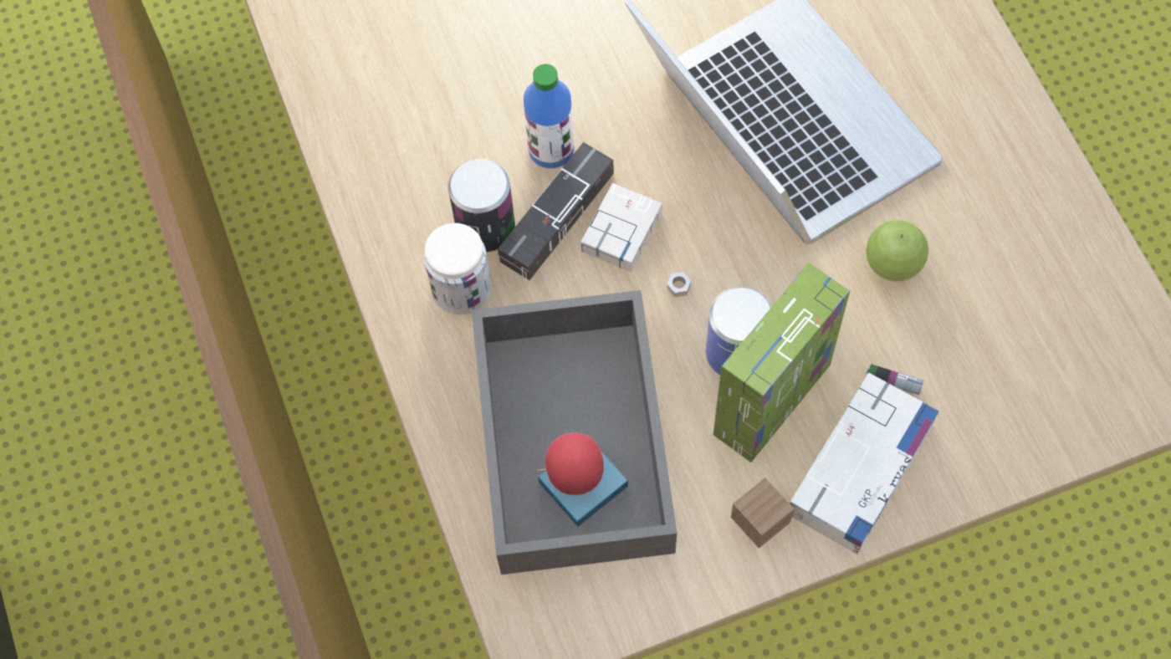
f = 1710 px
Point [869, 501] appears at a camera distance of 192 centimeters.
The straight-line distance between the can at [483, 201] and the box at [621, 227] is 18 centimeters.
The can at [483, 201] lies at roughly 201 centimeters from the camera.
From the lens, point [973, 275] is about 208 centimeters away.
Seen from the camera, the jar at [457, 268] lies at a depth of 198 centimeters.
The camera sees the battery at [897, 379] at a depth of 201 centimeters.
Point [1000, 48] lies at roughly 222 centimeters from the camera.
